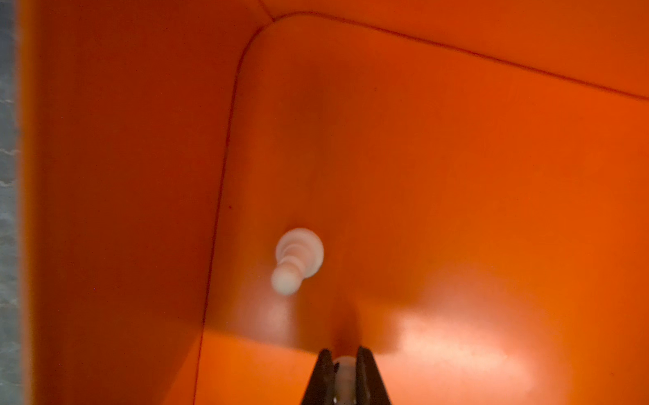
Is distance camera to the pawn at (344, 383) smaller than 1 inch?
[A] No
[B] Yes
A
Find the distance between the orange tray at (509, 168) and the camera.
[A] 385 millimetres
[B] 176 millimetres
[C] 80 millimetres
C
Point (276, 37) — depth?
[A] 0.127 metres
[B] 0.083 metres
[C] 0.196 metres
B
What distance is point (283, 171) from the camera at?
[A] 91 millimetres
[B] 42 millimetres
A
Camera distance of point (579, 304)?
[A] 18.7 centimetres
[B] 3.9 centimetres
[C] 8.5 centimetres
C
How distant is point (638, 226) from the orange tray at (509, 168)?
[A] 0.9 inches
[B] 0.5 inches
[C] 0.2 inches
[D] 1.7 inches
D
